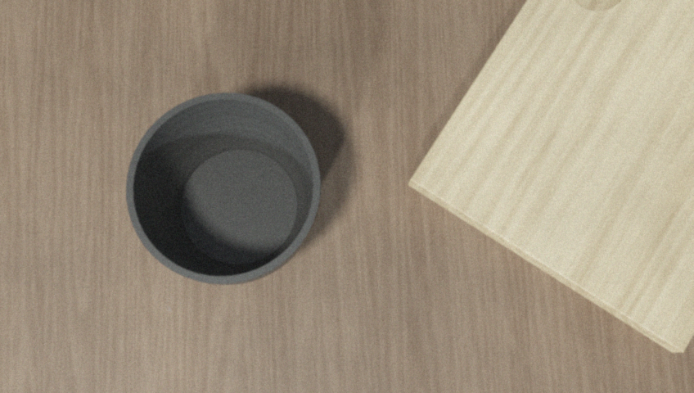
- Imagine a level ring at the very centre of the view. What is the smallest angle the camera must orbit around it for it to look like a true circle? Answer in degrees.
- approx. 10 degrees
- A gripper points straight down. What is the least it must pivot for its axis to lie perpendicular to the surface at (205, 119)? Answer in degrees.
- approx. 83 degrees
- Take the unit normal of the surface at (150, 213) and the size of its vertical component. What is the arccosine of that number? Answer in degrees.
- approx. 82 degrees
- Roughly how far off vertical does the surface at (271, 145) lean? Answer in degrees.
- approx. 19 degrees
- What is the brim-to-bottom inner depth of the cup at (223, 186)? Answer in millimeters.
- approx. 44 millimeters
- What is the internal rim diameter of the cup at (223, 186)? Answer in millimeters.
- approx. 65 millimeters
